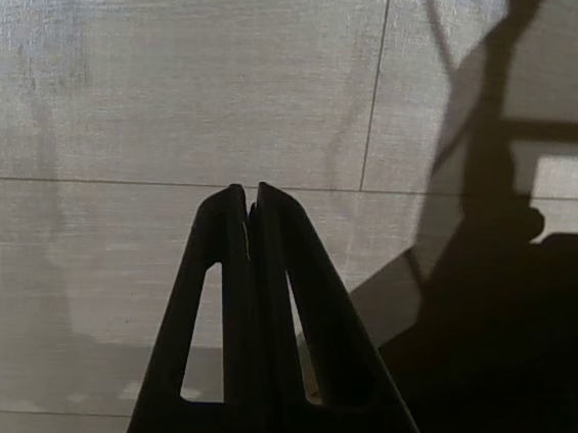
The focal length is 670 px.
point x=14, y=71 compared to point x=376, y=236, nearer: point x=14, y=71
point x=514, y=105 / point x=376, y=236 distance (cm): 12.0
viewer distance to point x=543, y=317 (cm): 51.9
